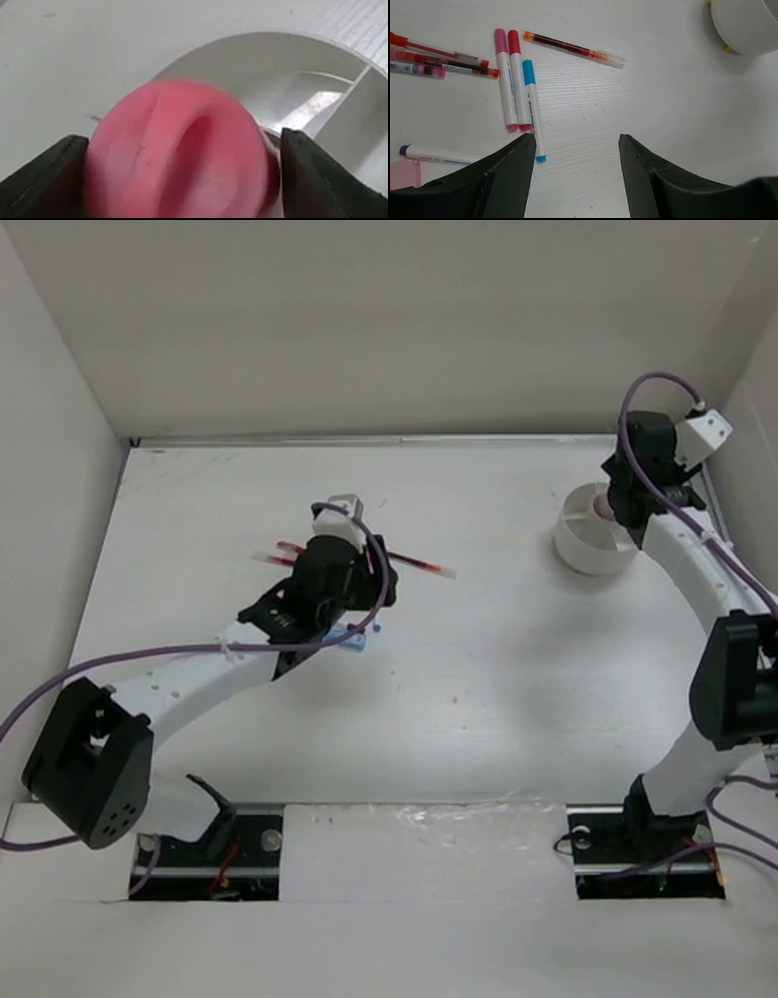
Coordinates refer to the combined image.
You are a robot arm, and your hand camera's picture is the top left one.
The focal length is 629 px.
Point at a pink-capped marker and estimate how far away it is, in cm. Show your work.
Position in the image: (171, 195)
Endpoints: (84, 171), (277, 183)
Size in the image = √((277 - 84)² + (183 - 171)²) = 193 px
Physical size ≈ 4.3 cm
Depth = focal length × physical size / size in the image = 629 × 4.3 / 193 = 14.0 cm
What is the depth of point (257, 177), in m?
0.138
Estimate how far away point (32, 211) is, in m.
0.102
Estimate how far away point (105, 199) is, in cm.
13.4
